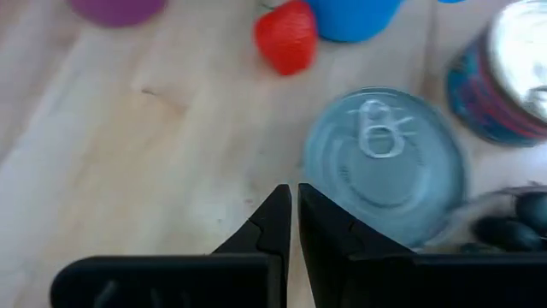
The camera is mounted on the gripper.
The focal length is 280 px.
distance from camera to pixel (244, 58)?
Answer:
0.19 metres
Please report the distance between the lens and pixel (529, 113).
Answer:
0.15 metres
Need the farther of pixel (386, 173) and pixel (273, 92) from the camera.
Answer:
pixel (273, 92)
How far away from the viewer does pixel (154, 270) sit?
Answer:
0.03 metres
Range to pixel (73, 230)?
Answer:
0.16 metres
Along the viewing direction, how far away is pixel (268, 143)?
Answer:
0.17 metres
